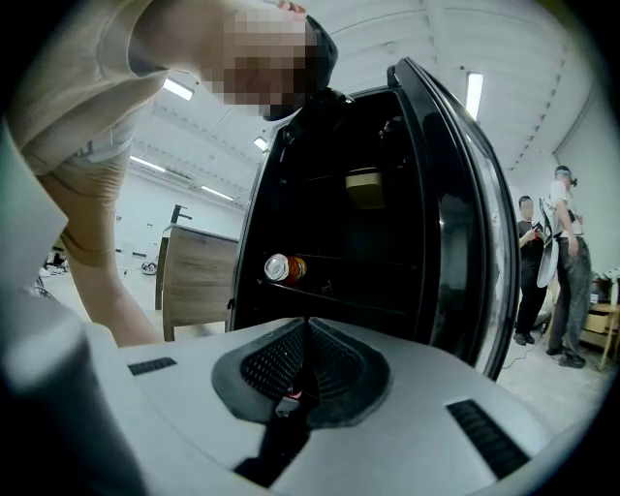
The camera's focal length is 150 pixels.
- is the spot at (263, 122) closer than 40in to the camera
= no
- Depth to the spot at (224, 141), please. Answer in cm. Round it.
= 245
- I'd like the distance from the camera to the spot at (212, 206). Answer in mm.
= 4612
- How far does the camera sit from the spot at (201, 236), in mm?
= 731
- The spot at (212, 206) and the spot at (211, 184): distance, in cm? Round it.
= 106
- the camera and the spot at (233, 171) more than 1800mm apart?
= yes
